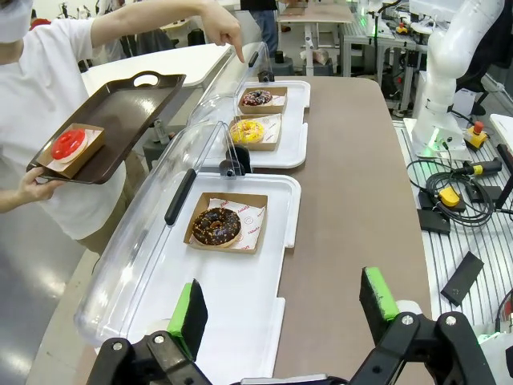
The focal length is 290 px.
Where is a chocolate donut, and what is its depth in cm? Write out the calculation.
Pixel: (216, 228)
Edge pixels: (193, 224), (240, 229)
Apparent size = sqrt((240 - 193)^2 + (229 - 224)^2) = 47 px
Physical size ≈ 9.1 cm
Depth = focal length * physical size / apparent size = 290 * 9.1 / 47 = 56.1 cm
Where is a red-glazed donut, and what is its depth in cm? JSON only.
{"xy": [70, 140], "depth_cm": 47.5}
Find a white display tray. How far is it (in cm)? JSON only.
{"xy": [289, 154], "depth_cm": 69.9}
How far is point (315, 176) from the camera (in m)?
0.654
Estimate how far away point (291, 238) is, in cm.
51.3
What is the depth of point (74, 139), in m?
0.478
